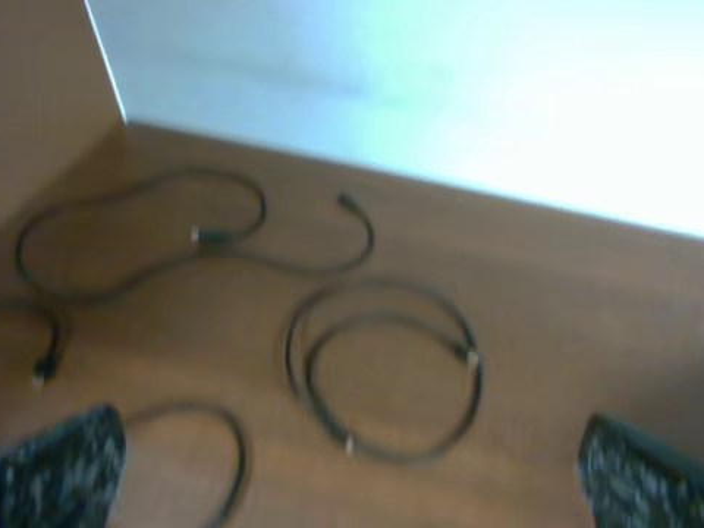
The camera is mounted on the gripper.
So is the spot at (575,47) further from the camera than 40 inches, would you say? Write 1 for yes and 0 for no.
0

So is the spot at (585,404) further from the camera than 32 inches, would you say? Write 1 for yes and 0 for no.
0

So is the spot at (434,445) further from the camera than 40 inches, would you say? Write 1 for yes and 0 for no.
0

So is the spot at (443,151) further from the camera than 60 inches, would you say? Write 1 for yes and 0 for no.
0

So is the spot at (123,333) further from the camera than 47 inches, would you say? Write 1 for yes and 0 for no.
0

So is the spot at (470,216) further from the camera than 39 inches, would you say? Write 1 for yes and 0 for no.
0

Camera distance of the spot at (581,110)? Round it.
25 inches

